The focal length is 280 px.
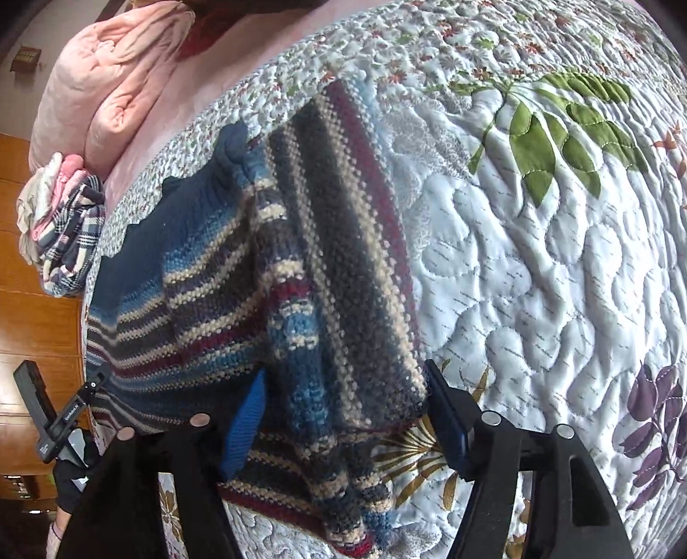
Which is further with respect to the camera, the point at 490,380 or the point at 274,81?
the point at 274,81

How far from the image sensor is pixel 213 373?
0.13 metres

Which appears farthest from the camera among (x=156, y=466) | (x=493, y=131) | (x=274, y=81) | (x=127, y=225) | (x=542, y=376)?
(x=127, y=225)

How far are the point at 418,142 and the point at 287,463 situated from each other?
0.562ft

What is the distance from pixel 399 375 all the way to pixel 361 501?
6.9 centimetres

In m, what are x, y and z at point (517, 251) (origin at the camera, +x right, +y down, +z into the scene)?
(0.070, -0.012, 0.095)

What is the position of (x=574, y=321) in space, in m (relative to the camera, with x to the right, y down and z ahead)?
(0.091, 0.015, 0.079)

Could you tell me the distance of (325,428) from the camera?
0.306 feet

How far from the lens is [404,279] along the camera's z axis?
10.0 centimetres

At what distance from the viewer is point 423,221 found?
0.12 metres

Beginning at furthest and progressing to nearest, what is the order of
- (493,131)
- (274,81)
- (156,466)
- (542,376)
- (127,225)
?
(127,225) > (274,81) > (493,131) > (542,376) > (156,466)

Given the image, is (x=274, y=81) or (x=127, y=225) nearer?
(x=274, y=81)

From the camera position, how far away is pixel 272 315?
0.346 feet

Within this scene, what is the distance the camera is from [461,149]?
0.11 metres

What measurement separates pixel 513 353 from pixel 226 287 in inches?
5.50

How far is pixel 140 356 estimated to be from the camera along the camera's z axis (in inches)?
6.75

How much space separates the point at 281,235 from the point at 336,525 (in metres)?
0.13

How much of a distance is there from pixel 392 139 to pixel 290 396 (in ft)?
0.44

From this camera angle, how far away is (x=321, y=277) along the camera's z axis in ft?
0.36

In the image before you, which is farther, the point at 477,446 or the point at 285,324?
the point at 285,324

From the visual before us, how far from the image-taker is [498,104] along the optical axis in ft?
0.34

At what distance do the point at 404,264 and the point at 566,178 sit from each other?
0.09 metres

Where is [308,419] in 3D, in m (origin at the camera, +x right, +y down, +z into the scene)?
(-0.013, 0.053, 0.093)
